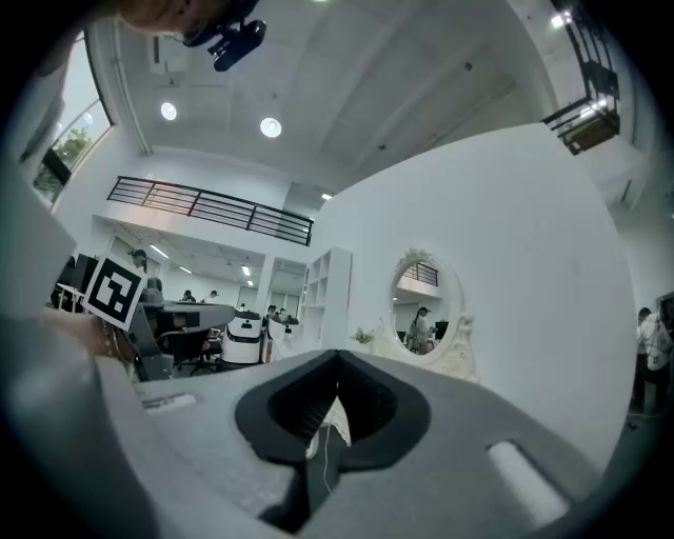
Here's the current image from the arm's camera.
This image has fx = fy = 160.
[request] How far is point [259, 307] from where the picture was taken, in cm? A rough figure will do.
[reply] 314cm.
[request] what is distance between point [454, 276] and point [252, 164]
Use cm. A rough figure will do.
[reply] 586cm.
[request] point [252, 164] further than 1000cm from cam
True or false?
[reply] False.
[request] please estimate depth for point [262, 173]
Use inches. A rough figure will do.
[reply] 169in.
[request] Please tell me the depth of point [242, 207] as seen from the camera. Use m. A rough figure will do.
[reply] 3.56m.
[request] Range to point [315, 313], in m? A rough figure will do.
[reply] 2.03m.
